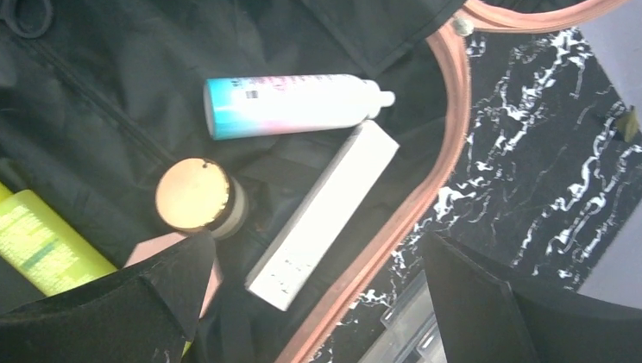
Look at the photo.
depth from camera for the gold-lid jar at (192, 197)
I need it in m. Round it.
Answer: Roughly 0.26 m.
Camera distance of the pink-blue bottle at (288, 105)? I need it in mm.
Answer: The pink-blue bottle at (288, 105) sits about 279 mm away.
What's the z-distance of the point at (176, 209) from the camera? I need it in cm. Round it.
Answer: Its depth is about 26 cm.
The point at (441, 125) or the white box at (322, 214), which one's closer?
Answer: The white box at (322, 214) is nearer.
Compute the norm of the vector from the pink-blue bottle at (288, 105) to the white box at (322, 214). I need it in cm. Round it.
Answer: I'd say 9 cm.
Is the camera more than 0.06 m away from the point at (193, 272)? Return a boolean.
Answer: true
